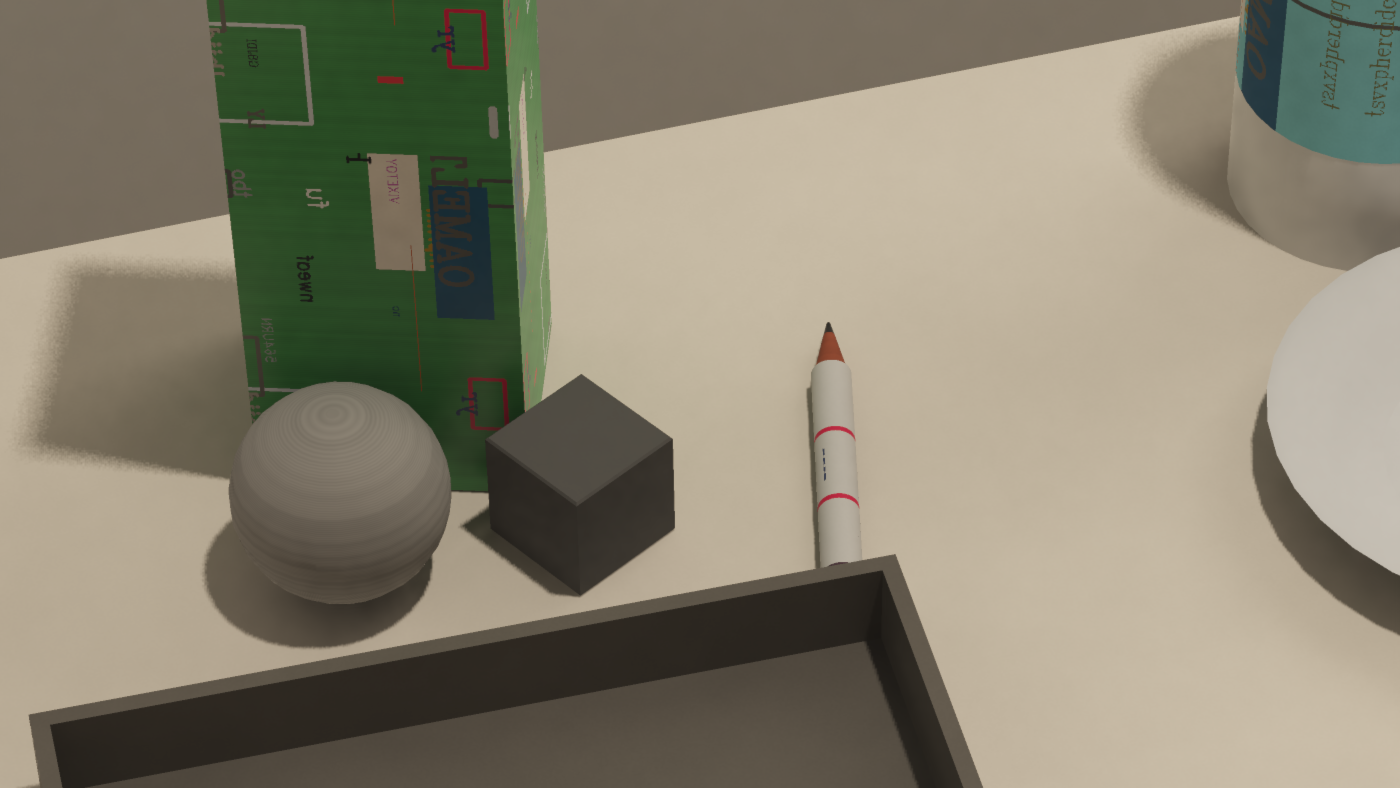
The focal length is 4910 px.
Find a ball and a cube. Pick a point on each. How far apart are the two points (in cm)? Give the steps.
Ball: at (340, 493), depth ≈ 122.7 cm
Cube: at (580, 484), depth ≈ 124.8 cm
Gap in the image plane ≈ 5.9 cm
Depth gap = 124.8 - 122.7 = 2.1 cm
Straight-line distance = √(gap in the image plane² + depth gap²) = √(5.9² + 2.1²) = 6.3 cm
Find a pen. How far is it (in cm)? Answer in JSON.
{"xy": [835, 456], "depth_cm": 128.7}
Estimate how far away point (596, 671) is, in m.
1.234
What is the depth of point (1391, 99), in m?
1.306
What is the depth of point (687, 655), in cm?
123.8
